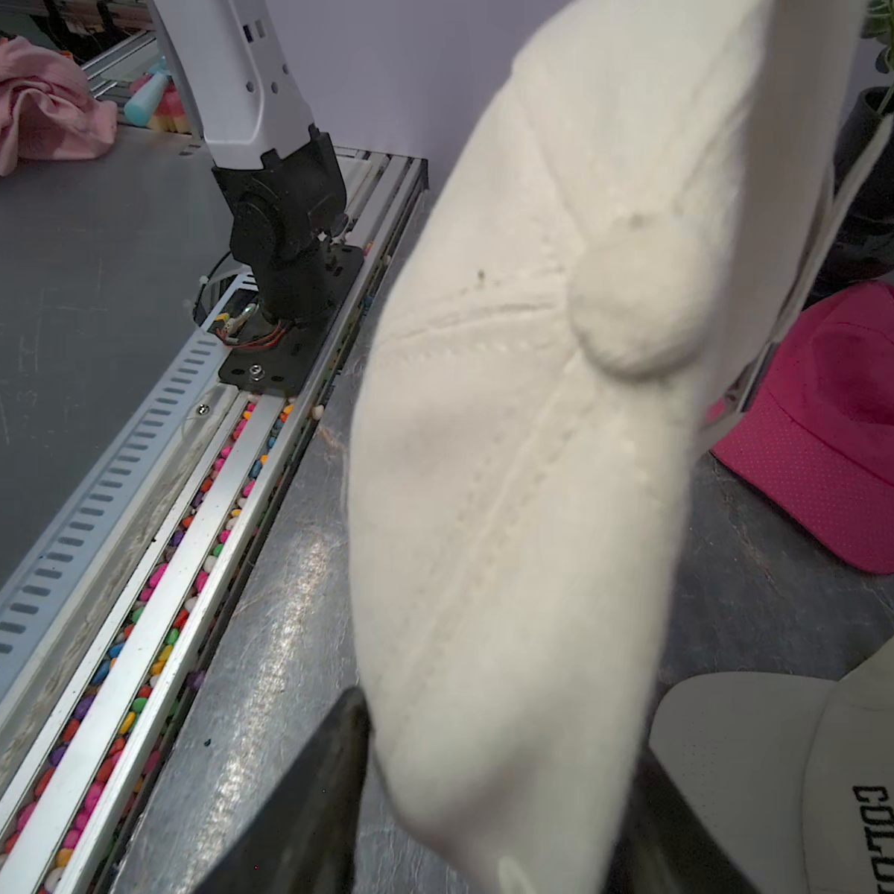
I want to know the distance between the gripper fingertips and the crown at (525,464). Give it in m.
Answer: 0.058 meters
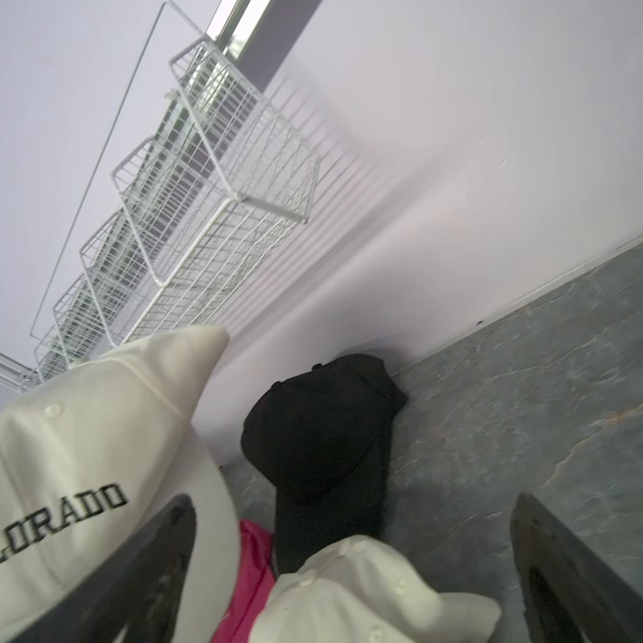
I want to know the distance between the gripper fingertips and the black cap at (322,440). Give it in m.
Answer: 0.317 meters
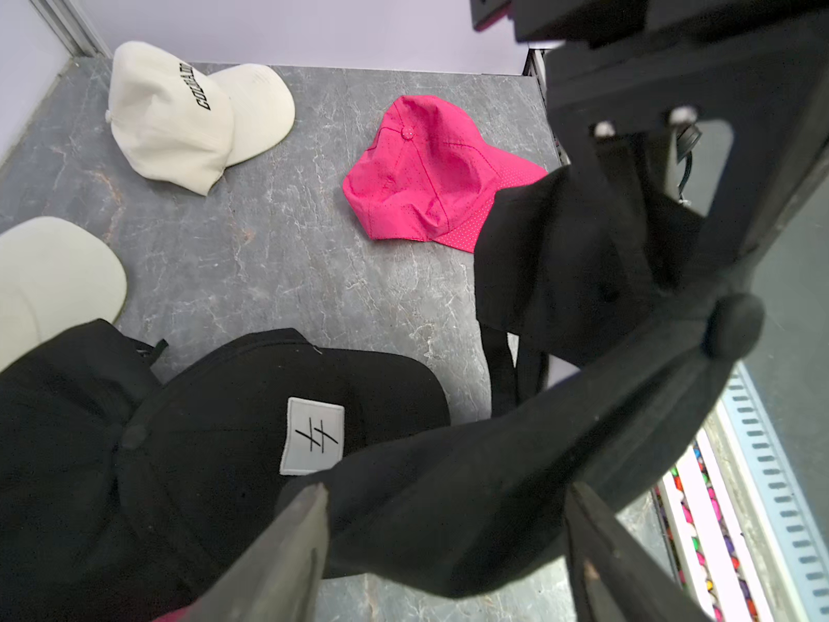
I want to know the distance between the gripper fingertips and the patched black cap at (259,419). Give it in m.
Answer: 0.187 meters
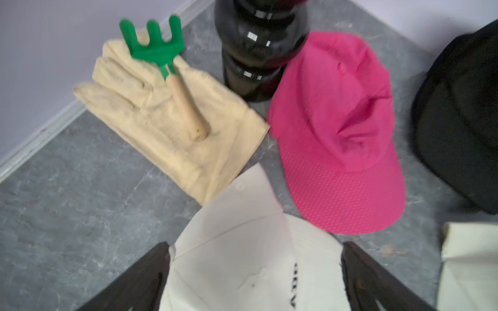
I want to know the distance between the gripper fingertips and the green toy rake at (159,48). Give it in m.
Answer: 0.267 meters
